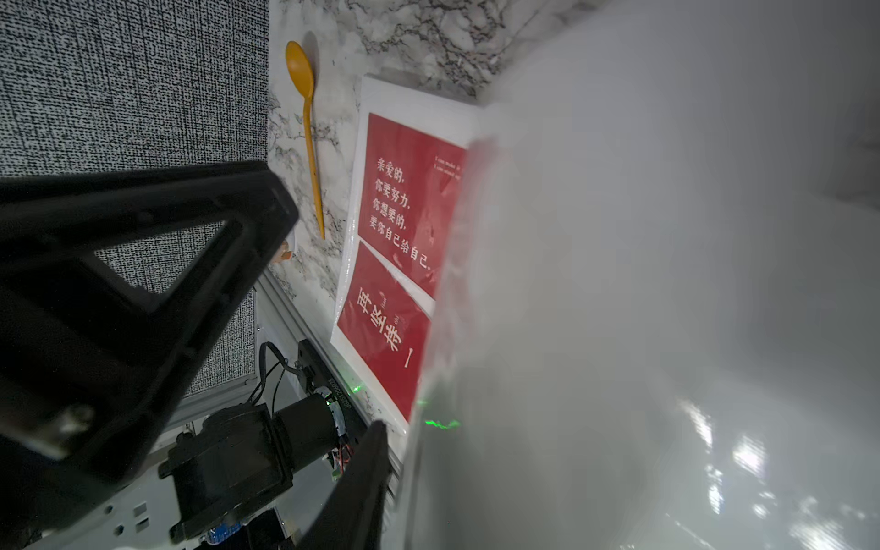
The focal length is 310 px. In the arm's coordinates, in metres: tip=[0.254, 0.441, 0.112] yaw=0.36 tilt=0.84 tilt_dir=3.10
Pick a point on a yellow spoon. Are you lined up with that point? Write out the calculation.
Yellow spoon: pixel (305, 120)
Spot straight below the gripper: (556, 352)
Offset right in the picture ≈ -0.264 m
Offset up in the picture ≈ 0.150 m
Picture right, in the arm's axes = (cos(yaw), sin(yaw)) = (cos(0.36), sin(0.36)) = (0.936, 0.352)
Picture up, in the arm's axes = (-sin(yaw), cos(yaw)) = (-0.352, 0.936)
Move = offset right · picture right + offset up · picture up = -0.264 · (0.936, 0.352) + 0.150 · (-0.352, 0.936) = (-0.300, 0.047) m
New position = tip + move = (0.254, 0.441) + (-0.300, 0.047) = (-0.046, 0.488) m
Length of the move = √((-0.300)² + 0.047²) = 0.304 m
Lined up (within 0.02 m)? 0.304 ≥ 0.02, so no
